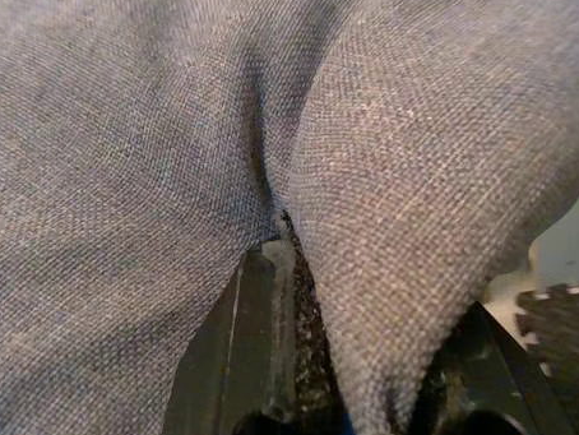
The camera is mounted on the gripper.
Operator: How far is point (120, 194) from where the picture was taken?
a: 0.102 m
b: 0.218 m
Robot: a
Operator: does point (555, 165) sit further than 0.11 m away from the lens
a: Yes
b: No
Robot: b
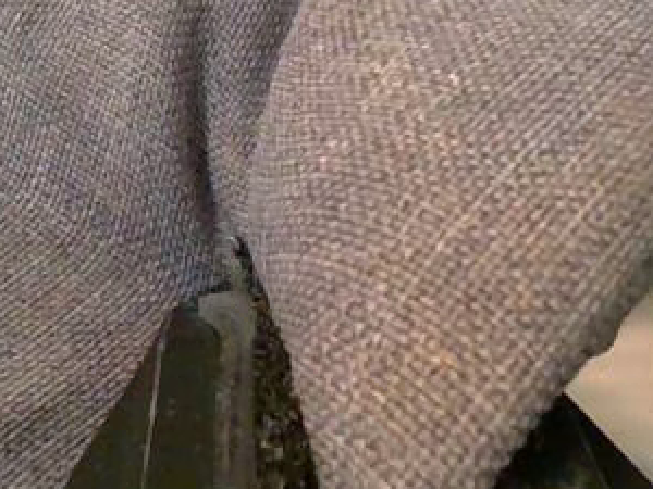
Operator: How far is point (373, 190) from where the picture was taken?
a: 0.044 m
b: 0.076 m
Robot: b
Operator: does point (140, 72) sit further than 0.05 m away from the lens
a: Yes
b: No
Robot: a
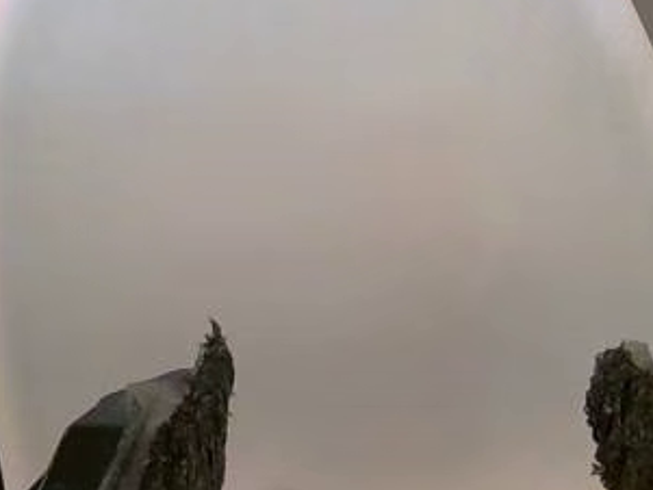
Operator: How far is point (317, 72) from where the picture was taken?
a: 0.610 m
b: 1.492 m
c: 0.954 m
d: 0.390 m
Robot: d
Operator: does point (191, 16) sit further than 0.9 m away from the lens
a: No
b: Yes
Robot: a
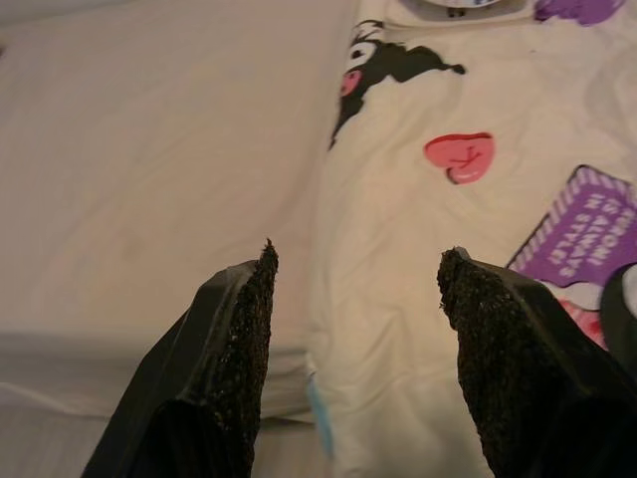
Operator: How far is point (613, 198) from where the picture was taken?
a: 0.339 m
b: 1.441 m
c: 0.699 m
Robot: a
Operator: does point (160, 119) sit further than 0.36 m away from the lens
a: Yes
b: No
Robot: a
